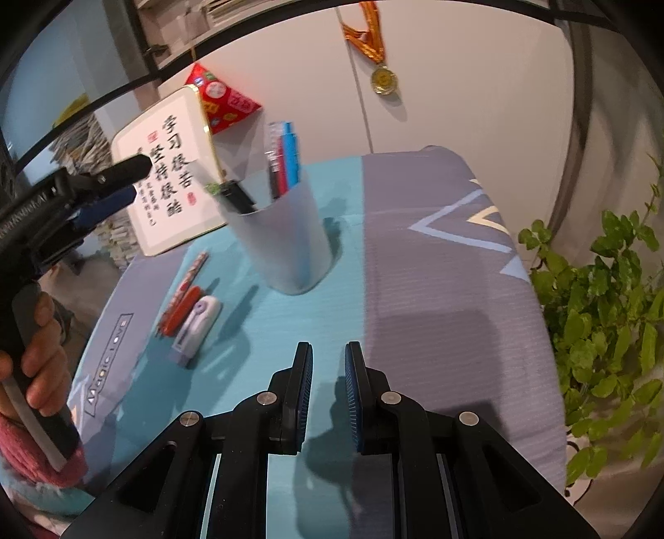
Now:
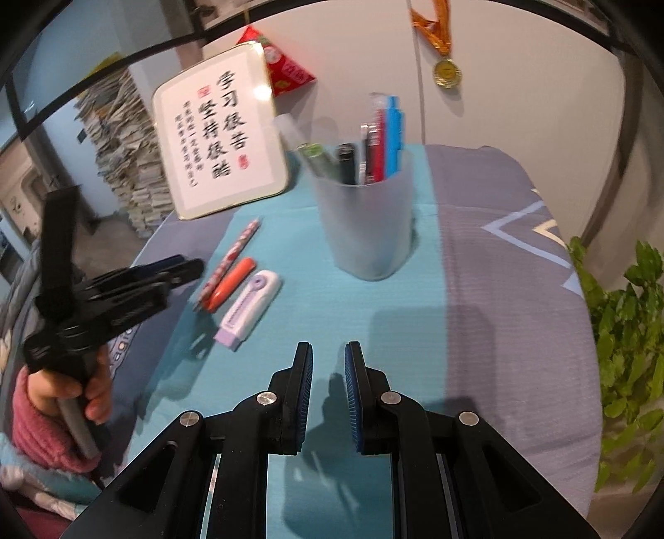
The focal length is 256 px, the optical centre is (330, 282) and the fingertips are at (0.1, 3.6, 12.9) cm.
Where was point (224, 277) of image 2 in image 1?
[177, 306]
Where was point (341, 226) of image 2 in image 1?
[254, 249]
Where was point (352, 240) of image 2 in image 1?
[265, 260]
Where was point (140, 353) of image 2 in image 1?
[116, 378]
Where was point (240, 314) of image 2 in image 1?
[188, 336]
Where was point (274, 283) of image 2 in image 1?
[214, 307]
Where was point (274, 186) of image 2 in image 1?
[219, 218]
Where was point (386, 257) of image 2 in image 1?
[304, 271]
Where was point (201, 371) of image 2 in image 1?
[160, 389]
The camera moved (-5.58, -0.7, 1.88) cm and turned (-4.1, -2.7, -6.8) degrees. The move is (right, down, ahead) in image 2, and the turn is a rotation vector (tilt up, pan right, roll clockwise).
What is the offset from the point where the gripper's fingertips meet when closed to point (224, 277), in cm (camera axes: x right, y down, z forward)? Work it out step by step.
In image 1: (177, 306)
Lens distortion: too large to triangulate
Depth ≈ 25.2 cm
Right of the camera ≈ -11.1 cm
Down from the camera ≈ -0.5 cm
From the fingertips = (right, down, depth) - fingertips = (-11.1, -0.5, 25.2) - (0.1, 3.6, 12.9) = (-11.2, -4.1, 12.3) cm
Is that point where the fingertips would close? no
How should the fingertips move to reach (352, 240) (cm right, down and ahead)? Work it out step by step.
In image 1: (265, 260)
Lens distortion: small
With the camera's turn undone = (265, 260) rotated by (4.1, 2.7, 6.8) degrees = (281, 235)
Disparity in x = 281 - 352 = -71 px
Pixels from centre = 281 - 330 = -49 px
Depth = (focal length × move right - pixels from centre × move ahead) / disparity = (256 × (-5.58) - (-49) × 1.88) / (-71) = (-1428.48 - (-92.12)) / (-71) = -1336.36 / (-71) = 18.8 cm
Right of the camera = (x - centre x) × depth / focal length = (352 - 330) × 18.8 / 256 = 1.6 cm
Down from the camera = (y - centre y) × depth / focal length = (240 - 282) × 18.8 / 256 = -3.1 cm
From the fingertips = (right, down, depth) - fingertips = (1.6, -3.1, 18.8) - (0.1, 3.6, 12.9) = (1.5, -6.7, 5.9) cm
Is that point where the fingertips would close? no
